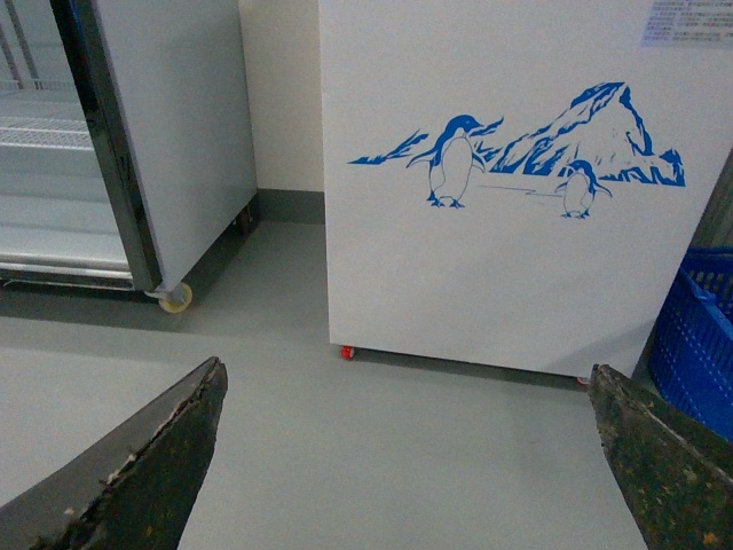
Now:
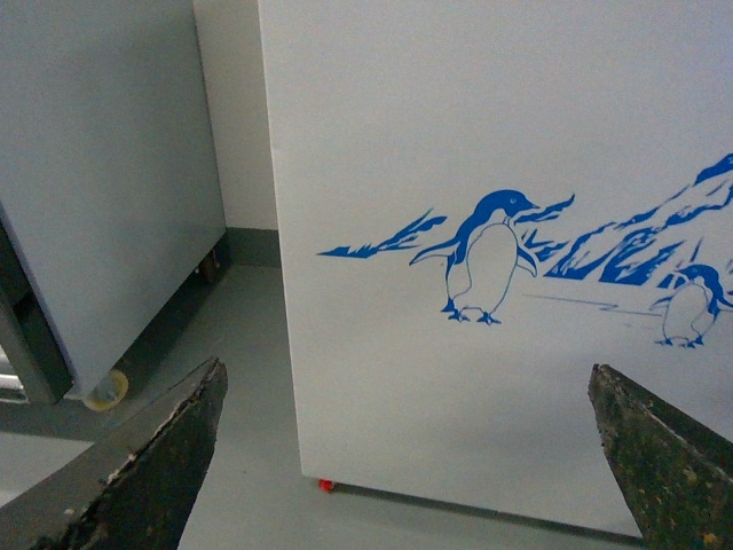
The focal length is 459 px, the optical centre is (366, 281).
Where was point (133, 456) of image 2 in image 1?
on the gripper
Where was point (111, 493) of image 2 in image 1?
on the gripper
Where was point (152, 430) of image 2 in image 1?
on the gripper
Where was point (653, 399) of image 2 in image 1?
on the gripper
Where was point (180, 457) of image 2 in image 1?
on the gripper
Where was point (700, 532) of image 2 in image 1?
on the gripper
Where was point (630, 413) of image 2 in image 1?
on the gripper
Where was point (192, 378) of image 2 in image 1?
on the gripper
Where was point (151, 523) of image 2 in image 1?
on the gripper
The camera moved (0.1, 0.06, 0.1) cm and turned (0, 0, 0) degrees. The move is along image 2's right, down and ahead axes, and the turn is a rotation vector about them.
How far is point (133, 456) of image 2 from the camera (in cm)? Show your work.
Match in image 1: it moves with the camera, so can't triangulate
Depth by eye ~ 6.8 cm
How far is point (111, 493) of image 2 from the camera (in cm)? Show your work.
Match in image 1: it moves with the camera, so can't triangulate
Depth by eye ~ 6.2 cm
